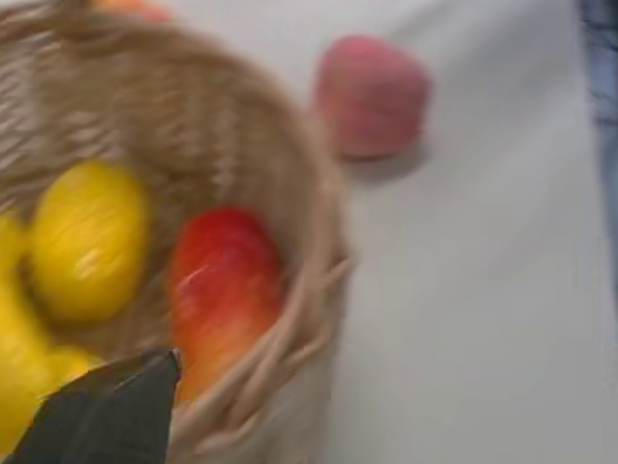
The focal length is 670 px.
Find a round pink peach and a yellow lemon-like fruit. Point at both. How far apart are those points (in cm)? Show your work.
Round pink peach: pixel (374, 90), depth: about 33.5 cm
Yellow lemon-like fruit: pixel (92, 218), depth: about 25.9 cm
Offset across the image: about 13.8 cm
Depth offset = 33.5 - 25.9 = 7.6 cm
Distance = sqrt(offset across the image^2 + depth offset^2) = sqrt(13.8^2 + 7.6^2) = 15.8 cm
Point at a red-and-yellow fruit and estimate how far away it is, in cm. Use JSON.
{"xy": [223, 267], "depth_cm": 25.4}
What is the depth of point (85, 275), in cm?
25.5
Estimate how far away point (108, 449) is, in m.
0.073
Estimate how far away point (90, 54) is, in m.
0.263
